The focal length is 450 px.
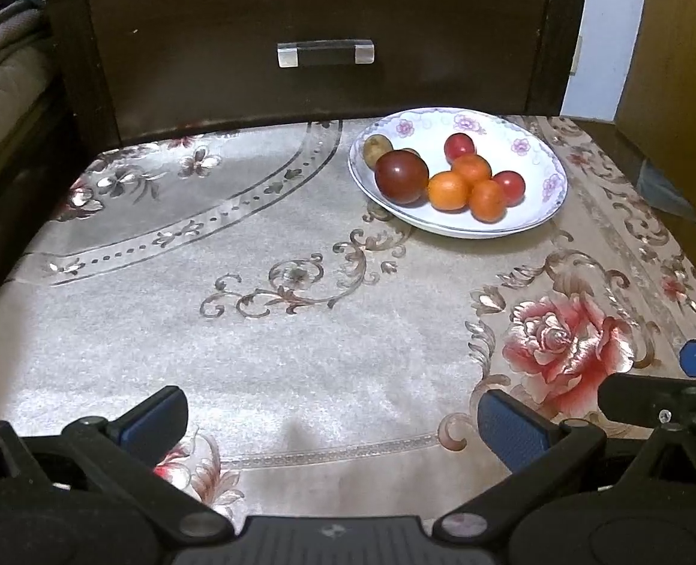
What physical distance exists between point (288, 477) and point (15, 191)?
0.351 m

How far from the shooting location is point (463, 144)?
37.0 centimetres

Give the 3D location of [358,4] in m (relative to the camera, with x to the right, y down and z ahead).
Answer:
(0.012, -0.258, 0.357)

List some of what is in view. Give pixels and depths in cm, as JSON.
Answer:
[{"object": "large dark red tomato", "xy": [401, 176], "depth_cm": 32.6}, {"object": "drawer handle", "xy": [324, 53], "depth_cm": 37.6}, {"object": "white floral plate", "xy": [539, 216], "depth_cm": 31.9}]

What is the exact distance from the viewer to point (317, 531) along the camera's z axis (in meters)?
0.058

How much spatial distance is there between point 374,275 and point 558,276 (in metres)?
0.139

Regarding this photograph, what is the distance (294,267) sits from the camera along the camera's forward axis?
31.9 cm

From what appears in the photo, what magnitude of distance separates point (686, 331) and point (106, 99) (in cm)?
56.7

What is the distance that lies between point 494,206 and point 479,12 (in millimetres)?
216

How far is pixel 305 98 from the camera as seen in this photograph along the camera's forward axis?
0.425 m

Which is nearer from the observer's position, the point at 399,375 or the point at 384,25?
the point at 399,375

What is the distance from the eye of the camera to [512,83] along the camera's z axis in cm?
43.0

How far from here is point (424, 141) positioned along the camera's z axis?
1.335 ft

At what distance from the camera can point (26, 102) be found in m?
0.334

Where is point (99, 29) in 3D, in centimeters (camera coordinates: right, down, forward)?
(-23.7, -24.7, 33.0)

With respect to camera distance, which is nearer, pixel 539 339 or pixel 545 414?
pixel 545 414

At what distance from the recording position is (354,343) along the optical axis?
27.6 cm

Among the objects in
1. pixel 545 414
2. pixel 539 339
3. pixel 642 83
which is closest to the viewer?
pixel 545 414
